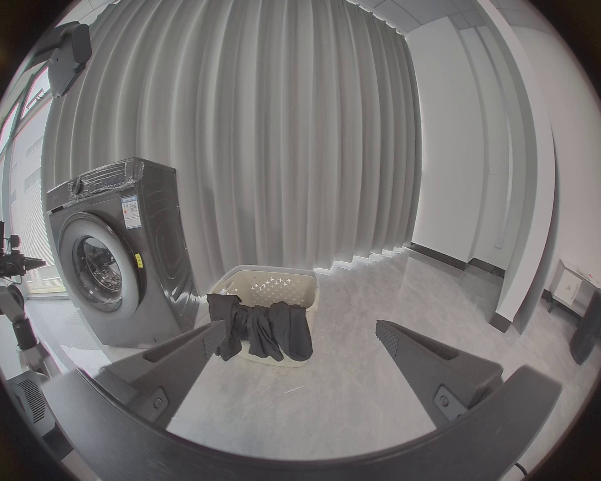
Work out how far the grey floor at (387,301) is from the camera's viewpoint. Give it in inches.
That's 37.8 in.
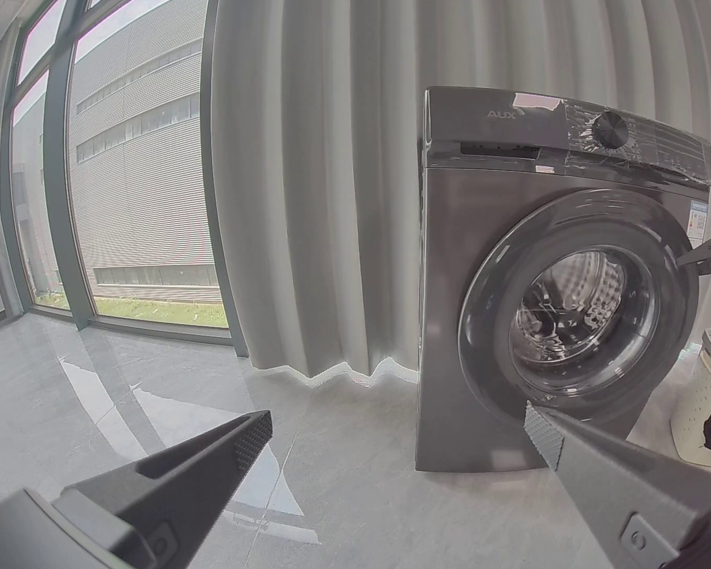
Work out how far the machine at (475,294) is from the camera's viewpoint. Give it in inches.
That's 15.1 in.
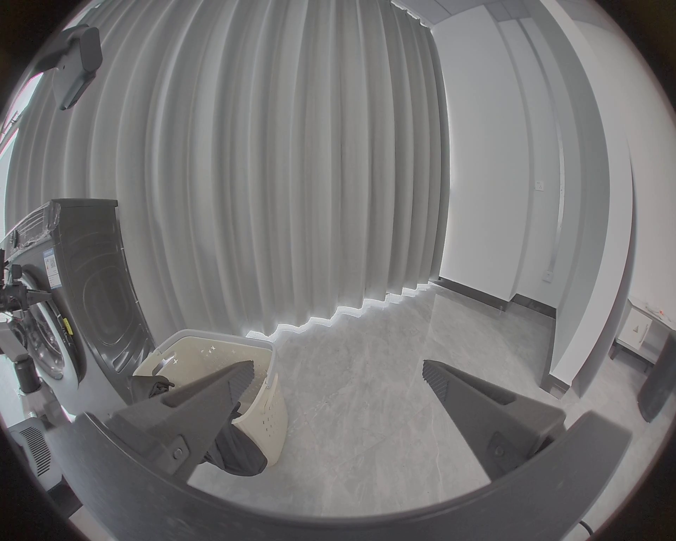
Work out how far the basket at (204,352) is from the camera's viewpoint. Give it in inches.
That's 19.9 in.
